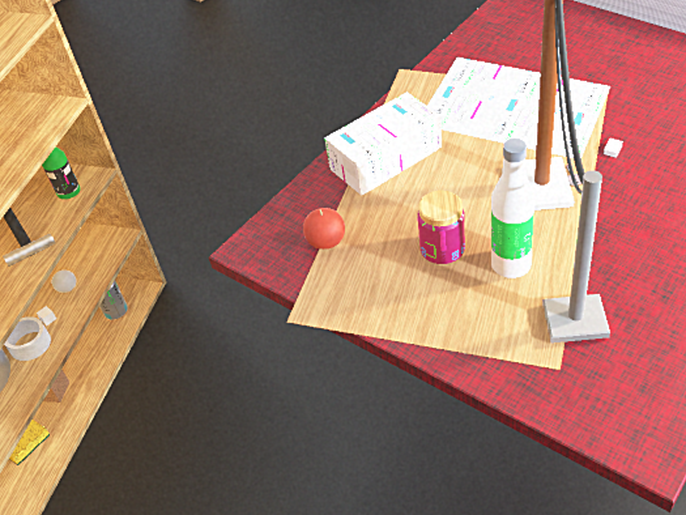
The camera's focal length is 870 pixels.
In this image, the depth of the box located at (x=383, y=143) is roughly one hundred forty centimetres.
From the viewpoint of this photo, pixel (x=516, y=79) is one hundred fifty-nine centimetres away.
In this image, the depth of pixel (x=422, y=255) is roughly one hundred thirty-one centimetres.
The estimated depth of the bottle located at (x=512, y=215) from the camera is one hundred seventeen centimetres.
Along the camera's viewing axis, the jar located at (x=441, y=226) is one hundred twenty-four centimetres out.
The z-distance from the camera to pixel (x=589, y=107) is one hundred fifty-one centimetres.
